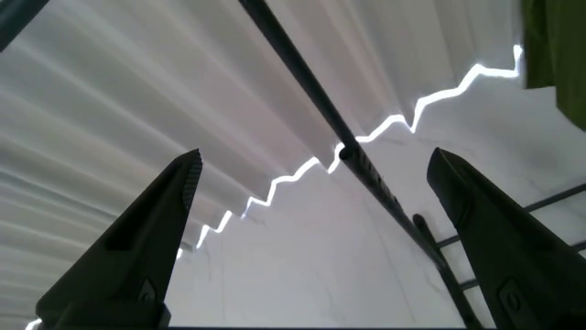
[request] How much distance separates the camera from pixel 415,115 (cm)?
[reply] 129 centimeters
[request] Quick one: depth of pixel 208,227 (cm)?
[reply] 162 centimeters
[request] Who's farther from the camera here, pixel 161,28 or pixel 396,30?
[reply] Pixel 396,30
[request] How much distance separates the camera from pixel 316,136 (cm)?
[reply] 133 centimeters
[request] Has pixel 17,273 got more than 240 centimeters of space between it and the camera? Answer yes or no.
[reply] No
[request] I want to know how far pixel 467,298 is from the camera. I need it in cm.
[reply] 89 centimeters
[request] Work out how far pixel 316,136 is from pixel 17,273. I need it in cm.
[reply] 172 centimeters
